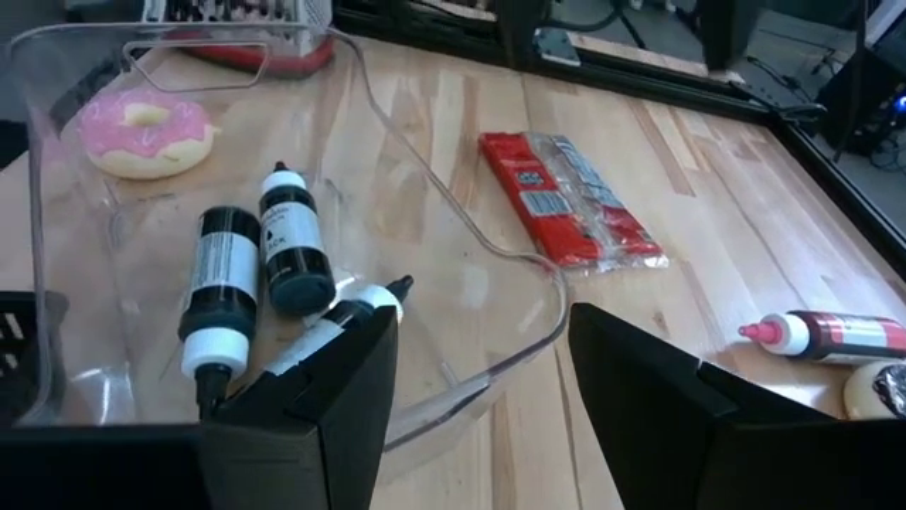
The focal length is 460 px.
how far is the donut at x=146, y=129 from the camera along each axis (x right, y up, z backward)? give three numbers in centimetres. [-20.7, 8.3, -31.0]
